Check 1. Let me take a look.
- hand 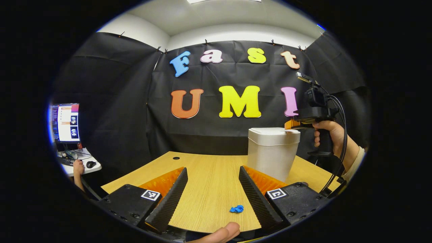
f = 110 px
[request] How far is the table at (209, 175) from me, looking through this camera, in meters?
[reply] about 0.491 meters
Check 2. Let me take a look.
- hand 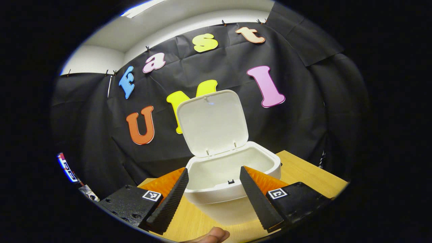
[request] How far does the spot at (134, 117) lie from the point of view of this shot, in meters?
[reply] about 0.667 meters
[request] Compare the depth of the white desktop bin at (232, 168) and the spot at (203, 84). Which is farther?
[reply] the spot at (203, 84)
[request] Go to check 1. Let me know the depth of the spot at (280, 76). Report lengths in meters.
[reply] about 0.800 meters
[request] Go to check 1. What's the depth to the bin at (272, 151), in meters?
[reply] about 0.325 meters
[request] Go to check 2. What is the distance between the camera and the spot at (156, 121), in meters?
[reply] about 0.665 meters
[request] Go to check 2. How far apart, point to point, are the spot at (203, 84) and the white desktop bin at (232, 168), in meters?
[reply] about 0.585 meters
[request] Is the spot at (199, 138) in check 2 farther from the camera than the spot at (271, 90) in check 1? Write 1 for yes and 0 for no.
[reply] 0
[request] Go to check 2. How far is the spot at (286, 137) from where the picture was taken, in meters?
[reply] about 0.577 meters
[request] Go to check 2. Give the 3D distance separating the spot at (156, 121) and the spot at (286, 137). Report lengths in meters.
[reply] about 0.870 meters
